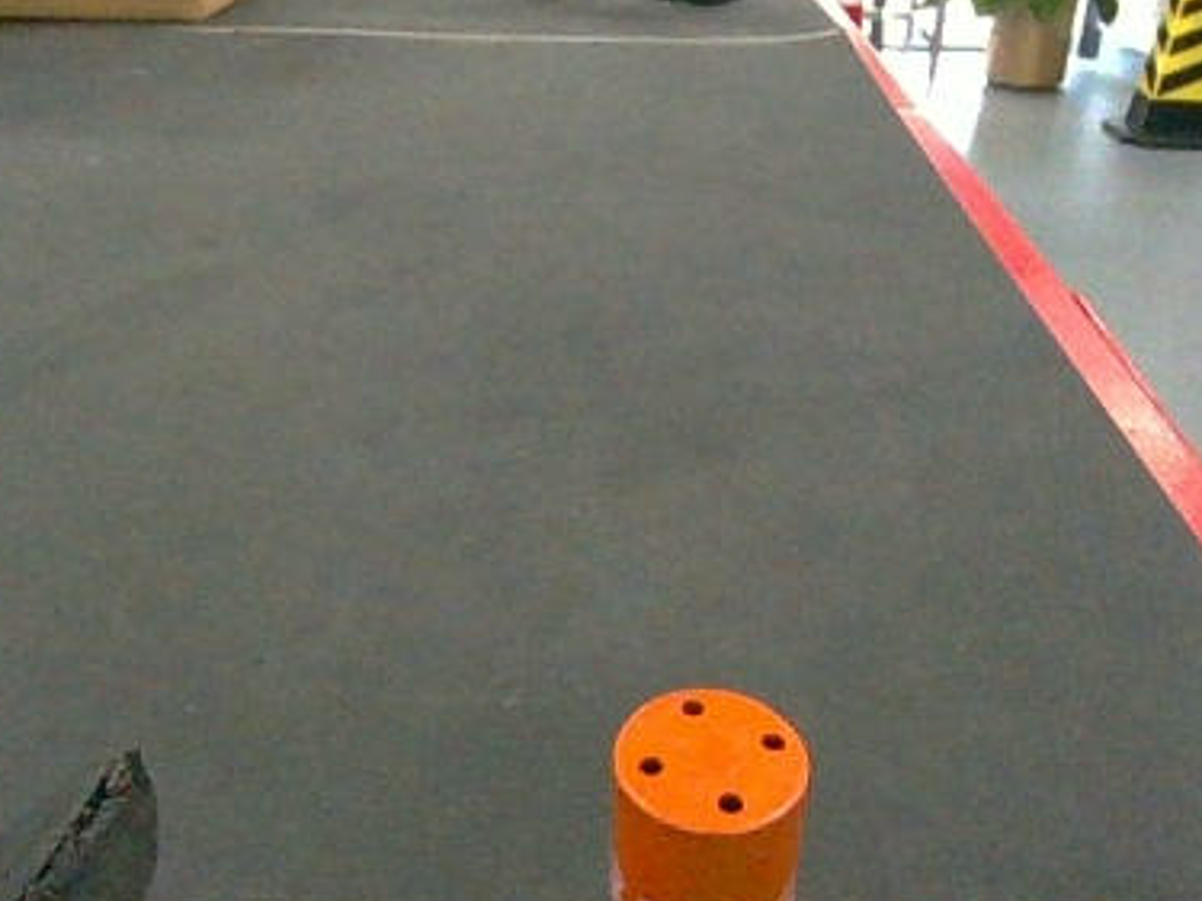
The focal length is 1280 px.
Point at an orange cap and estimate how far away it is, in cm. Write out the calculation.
Position in the image: (709, 767)
Endpoints: (613, 872), (793, 872)
Apparent size = 793 − 613 = 180 px
Real size ≈ 4.0 cm
Distance from the camera = focal length × real size ÷ apparent size = 1280 × 4.0 ÷ 180 = 28.4 cm
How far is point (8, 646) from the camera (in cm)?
44.4
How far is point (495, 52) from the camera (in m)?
1.31
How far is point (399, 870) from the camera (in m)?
0.35
